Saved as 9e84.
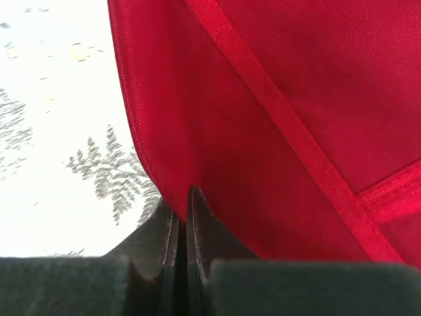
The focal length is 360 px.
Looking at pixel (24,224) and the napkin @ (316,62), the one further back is pixel (24,224).
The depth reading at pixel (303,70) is 5.2 in.
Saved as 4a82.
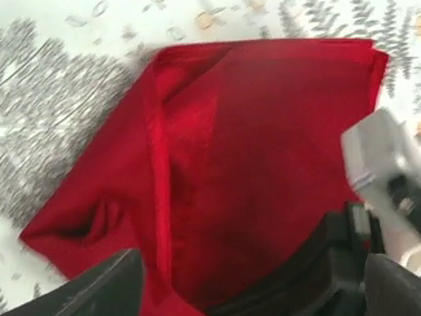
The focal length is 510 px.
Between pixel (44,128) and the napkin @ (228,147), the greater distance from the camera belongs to the napkin @ (228,147).
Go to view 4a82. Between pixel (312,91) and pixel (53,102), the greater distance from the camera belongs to pixel (312,91).
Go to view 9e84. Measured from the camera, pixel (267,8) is 5.1 in away.
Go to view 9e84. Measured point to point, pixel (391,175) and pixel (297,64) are 2.1 in apart.
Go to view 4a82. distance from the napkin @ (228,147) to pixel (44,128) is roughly 3.9 in
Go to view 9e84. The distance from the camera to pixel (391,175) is 5.3 in.
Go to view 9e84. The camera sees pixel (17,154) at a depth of 6.8 in.
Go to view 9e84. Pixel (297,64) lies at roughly 5.2 in from the camera.
